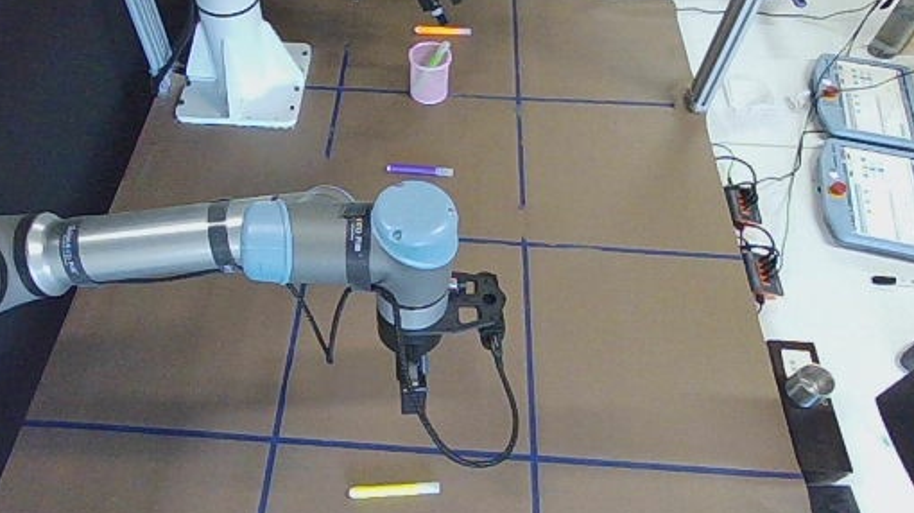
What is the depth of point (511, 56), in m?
1.55
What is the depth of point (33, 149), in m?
1.16
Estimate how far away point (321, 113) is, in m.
1.44
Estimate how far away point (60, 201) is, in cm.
127.7
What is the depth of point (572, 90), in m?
1.48
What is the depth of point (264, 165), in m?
1.35
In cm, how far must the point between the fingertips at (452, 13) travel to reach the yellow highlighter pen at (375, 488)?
92.5
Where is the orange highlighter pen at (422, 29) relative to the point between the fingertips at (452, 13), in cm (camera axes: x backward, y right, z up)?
-25.9, -5.4, 5.5
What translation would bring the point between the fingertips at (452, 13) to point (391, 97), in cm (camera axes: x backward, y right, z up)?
-12.0, -12.5, -14.3
